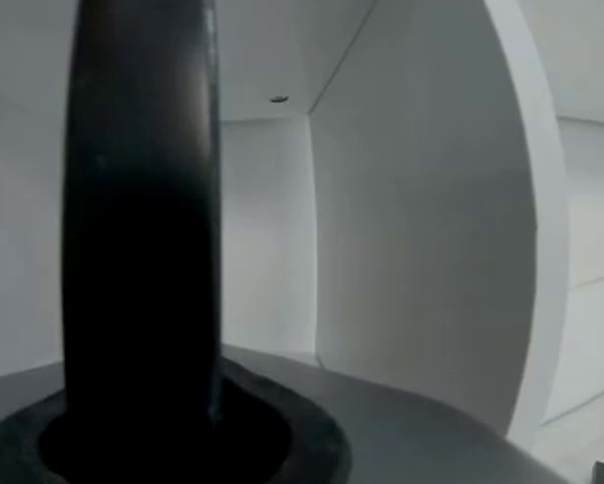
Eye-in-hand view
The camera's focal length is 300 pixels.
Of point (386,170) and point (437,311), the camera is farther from point (386,170).
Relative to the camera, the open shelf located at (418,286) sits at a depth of 13.2 centimetres.
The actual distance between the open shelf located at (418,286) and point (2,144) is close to 27.6 centimetres.
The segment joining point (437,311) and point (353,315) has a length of 9.4 centimetres.
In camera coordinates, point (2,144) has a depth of 13.5 centimetres.
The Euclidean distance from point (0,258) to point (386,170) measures 26.3 centimetres.
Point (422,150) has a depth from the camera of 12.1 centimetres.
